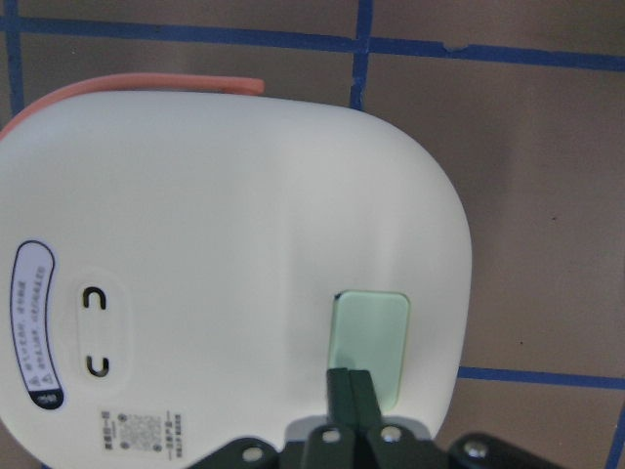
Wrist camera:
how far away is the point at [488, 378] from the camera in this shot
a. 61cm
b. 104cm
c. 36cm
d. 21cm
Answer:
c. 36cm
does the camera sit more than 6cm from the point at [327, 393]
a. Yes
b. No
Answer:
a. Yes
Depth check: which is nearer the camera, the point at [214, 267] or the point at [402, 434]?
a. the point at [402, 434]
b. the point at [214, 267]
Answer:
a. the point at [402, 434]
